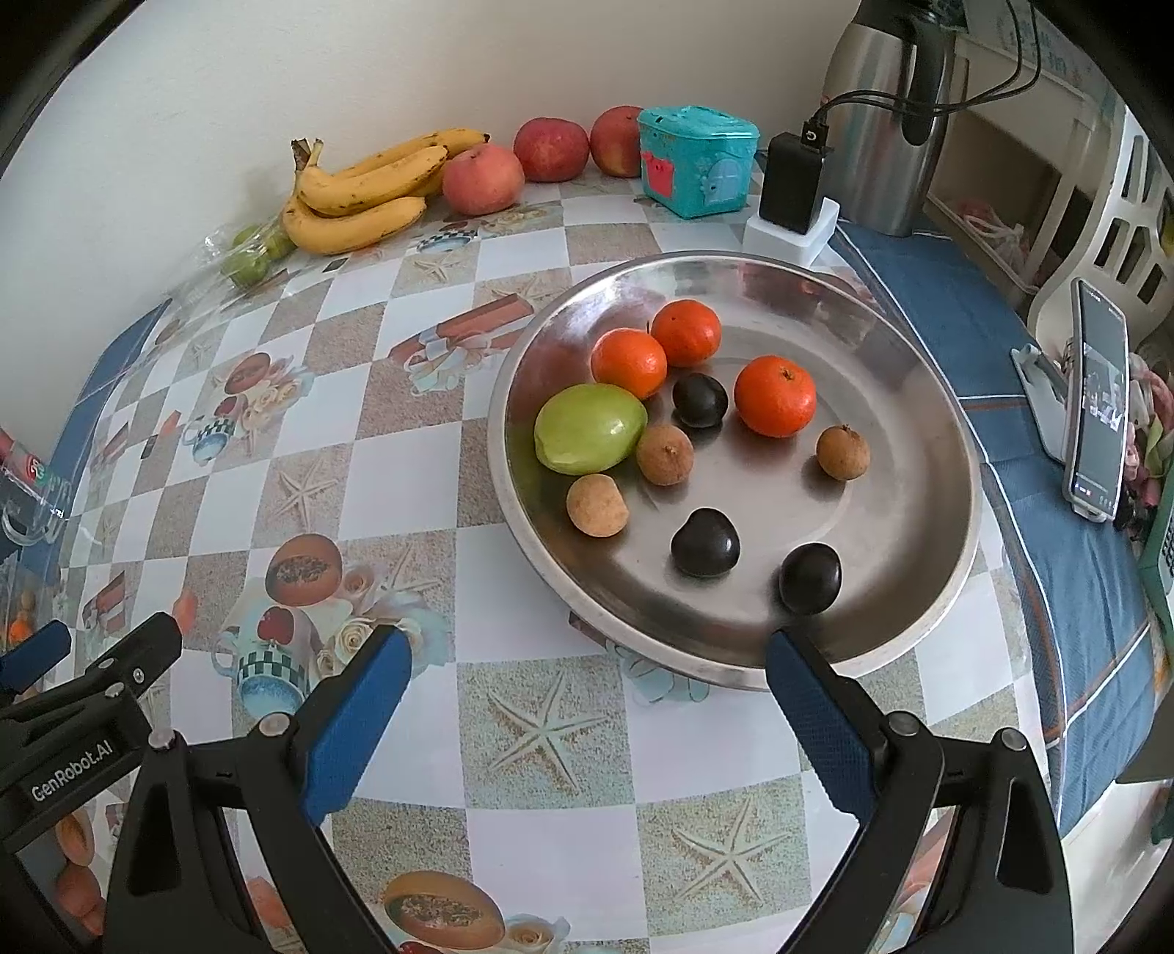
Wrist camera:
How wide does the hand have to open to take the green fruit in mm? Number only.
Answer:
50
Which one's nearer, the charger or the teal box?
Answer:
charger
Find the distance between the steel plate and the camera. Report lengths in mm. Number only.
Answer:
188
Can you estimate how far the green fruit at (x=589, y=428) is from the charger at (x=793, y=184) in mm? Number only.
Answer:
224
